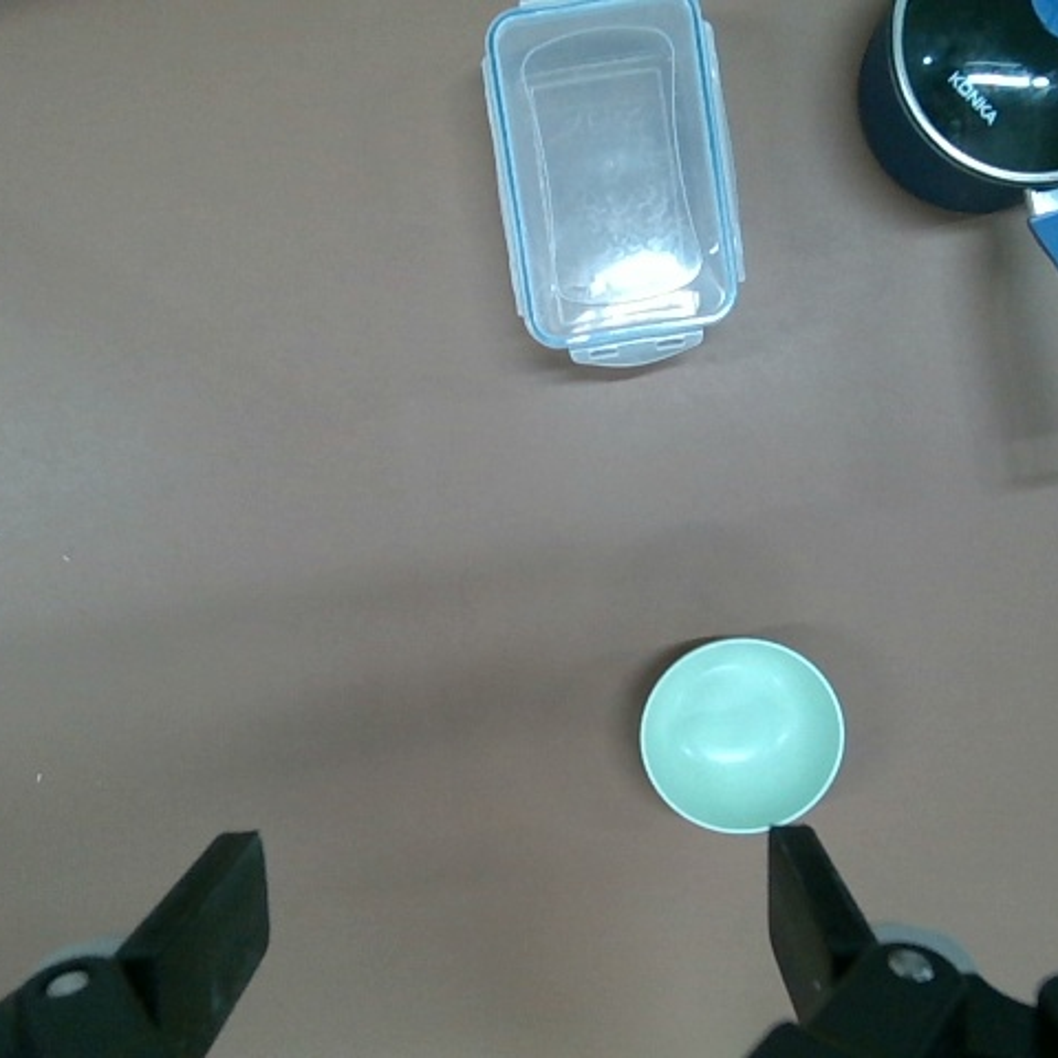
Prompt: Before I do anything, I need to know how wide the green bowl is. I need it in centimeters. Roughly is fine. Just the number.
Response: 13

